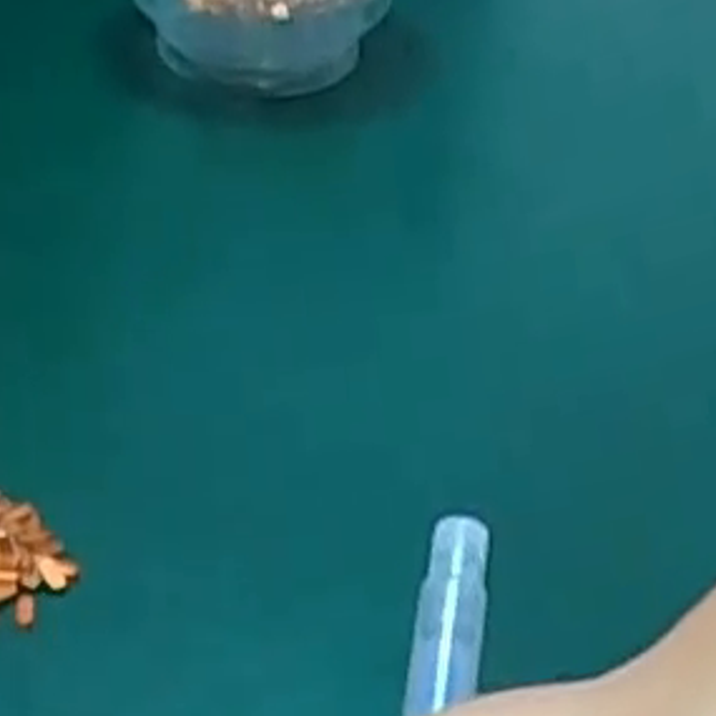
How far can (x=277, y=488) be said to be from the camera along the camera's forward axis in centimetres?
70.7

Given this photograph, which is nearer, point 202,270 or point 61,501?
point 202,270

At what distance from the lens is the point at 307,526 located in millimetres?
721

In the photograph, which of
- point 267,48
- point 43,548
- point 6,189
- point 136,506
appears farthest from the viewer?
point 136,506

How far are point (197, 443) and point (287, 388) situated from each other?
53 mm

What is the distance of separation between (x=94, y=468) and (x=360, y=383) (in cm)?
12.7

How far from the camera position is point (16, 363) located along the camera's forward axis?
638 mm

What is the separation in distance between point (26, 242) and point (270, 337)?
111 millimetres

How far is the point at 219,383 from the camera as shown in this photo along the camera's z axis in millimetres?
662

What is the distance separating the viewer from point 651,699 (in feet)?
0.621

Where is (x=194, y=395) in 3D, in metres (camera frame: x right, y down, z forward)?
(-0.072, 0.017, 0.664)

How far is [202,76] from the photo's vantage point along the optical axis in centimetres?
51.2

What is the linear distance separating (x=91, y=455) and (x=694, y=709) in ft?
1.702

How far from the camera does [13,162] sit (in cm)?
55.6

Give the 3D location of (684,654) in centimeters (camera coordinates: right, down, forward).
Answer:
(4.3, 3.9, 19.9)

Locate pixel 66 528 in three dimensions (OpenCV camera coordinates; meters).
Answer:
(-0.136, 0.080, 0.702)

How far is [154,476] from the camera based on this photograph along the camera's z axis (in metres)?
0.692

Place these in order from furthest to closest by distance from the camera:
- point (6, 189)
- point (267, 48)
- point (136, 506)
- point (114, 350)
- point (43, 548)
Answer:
point (136, 506)
point (114, 350)
point (6, 189)
point (267, 48)
point (43, 548)

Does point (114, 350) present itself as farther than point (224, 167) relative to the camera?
Yes

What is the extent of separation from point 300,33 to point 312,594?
0.327 metres

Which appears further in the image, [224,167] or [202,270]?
[202,270]

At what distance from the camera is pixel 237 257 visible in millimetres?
593

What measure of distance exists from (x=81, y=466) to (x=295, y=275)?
148 millimetres
